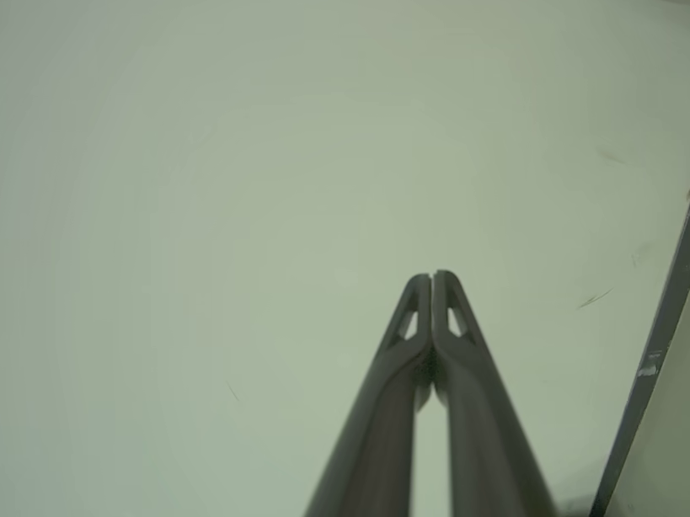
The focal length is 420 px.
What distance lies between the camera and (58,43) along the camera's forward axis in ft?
1.538

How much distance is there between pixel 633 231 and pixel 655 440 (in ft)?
1.647

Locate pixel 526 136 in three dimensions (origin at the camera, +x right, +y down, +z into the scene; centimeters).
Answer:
(22.9, -15.4, 50.3)

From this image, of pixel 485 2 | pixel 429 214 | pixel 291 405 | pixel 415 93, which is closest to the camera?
pixel 485 2

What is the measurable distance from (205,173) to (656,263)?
0.675 meters

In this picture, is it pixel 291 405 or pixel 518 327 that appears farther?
pixel 291 405

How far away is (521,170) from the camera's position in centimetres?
52.8

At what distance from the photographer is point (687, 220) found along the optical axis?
54.9 cm

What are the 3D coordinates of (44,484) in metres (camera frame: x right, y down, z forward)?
(-0.608, 0.461, 0.913)

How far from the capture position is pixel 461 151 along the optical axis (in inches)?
20.45

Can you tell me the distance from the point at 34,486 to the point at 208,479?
34.1 centimetres

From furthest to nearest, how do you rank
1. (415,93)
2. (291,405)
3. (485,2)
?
(291,405) > (415,93) > (485,2)

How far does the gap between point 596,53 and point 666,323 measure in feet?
1.646

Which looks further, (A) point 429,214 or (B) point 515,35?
(A) point 429,214

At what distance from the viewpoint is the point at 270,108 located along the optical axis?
1.655 feet

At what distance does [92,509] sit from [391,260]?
894 millimetres

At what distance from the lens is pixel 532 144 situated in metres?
0.507

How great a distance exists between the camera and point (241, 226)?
592 mm

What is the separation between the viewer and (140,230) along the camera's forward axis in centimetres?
59.3

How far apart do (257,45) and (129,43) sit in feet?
0.424

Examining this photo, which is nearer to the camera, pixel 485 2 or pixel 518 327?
pixel 485 2

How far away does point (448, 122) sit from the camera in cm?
50.1

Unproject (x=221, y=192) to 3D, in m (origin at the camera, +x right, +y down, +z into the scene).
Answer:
(-0.154, -0.083, 0.564)
